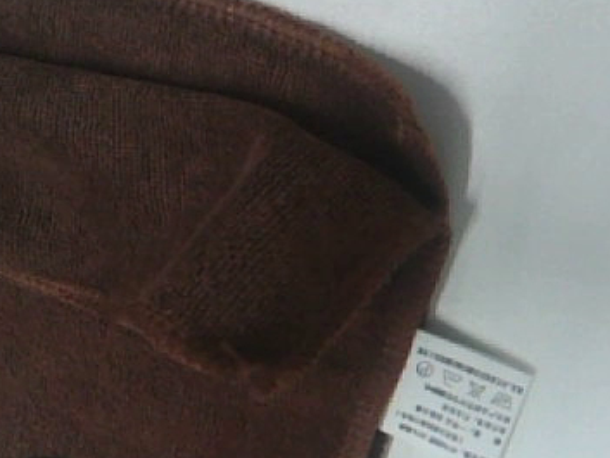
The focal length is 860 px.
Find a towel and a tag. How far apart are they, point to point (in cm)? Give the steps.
Towel: pixel (135, 211), depth ≈ 20.4 cm
Tag: pixel (457, 400), depth ≈ 20.0 cm
Offset in the image plane ≈ 8.7 cm
Depth offset = 20.4 - 20.0 = 0.4 cm
Distance = √(offset in the image plane² + depth offset²) = √(8.7² + 0.4²) = 8.7 cm
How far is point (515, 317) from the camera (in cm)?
19.0
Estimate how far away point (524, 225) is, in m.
0.184
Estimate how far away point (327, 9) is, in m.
0.184
